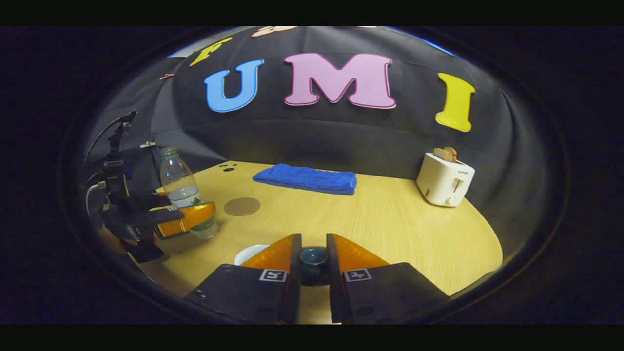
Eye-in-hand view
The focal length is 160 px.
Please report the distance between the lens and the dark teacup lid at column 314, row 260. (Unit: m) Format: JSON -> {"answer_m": 0.109}
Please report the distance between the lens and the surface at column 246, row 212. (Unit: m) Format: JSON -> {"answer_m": 0.390}
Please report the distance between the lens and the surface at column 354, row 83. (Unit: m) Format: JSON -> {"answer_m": 0.410}
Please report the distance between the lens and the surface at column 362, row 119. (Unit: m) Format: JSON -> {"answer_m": 0.496}
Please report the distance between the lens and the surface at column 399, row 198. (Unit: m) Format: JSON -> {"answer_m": 0.459}
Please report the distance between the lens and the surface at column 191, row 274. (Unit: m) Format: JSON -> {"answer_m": 0.187}
